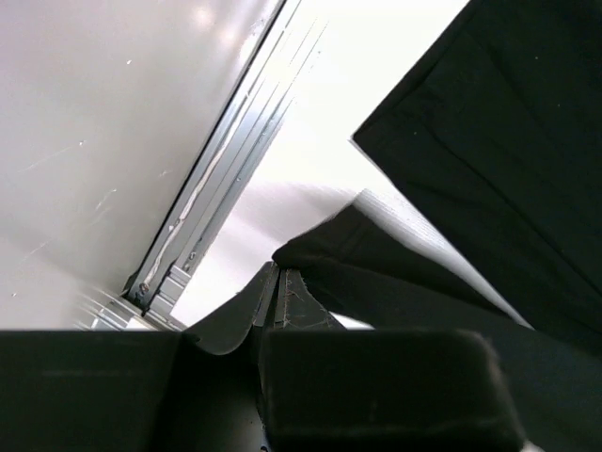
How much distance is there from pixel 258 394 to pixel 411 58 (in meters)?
0.312

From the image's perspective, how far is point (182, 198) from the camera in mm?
434

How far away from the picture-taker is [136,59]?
295 mm

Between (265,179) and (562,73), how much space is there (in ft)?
0.852

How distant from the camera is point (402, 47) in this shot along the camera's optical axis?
30.4 centimetres

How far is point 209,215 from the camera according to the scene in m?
0.399

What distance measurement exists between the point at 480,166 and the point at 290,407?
1.098 feet

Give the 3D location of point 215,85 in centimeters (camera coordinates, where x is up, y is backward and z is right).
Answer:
(14.6, -37.2, -7.9)

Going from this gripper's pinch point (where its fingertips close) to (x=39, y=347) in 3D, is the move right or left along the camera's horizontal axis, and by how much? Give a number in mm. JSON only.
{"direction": "left", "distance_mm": 18}

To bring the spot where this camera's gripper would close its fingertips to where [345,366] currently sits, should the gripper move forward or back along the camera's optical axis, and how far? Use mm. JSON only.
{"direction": "back", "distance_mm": 117}

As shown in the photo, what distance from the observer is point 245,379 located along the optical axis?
2.20 inches

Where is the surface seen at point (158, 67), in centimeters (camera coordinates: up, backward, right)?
(13.9, -31.5, -11.6)

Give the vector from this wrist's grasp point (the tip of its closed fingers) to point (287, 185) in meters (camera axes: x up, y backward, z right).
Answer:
(0.059, -0.207, -0.001)

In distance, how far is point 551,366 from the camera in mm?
315

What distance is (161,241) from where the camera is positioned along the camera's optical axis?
44.9 centimetres

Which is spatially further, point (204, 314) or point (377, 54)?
point (204, 314)

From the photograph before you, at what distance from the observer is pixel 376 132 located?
1.072 feet

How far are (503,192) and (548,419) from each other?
194 mm

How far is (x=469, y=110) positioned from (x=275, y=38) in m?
0.196

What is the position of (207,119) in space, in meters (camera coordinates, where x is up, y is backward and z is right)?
(0.117, -0.392, -0.092)

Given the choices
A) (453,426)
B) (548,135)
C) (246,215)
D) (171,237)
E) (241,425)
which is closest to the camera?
(453,426)

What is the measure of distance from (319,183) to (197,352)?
316 millimetres

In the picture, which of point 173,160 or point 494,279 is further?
point 173,160

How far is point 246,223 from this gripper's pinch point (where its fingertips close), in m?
0.231

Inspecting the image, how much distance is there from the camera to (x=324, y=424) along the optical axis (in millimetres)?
30

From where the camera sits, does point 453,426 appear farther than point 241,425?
No

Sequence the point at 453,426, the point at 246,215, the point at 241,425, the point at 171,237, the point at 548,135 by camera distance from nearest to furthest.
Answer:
the point at 453,426
the point at 241,425
the point at 548,135
the point at 246,215
the point at 171,237
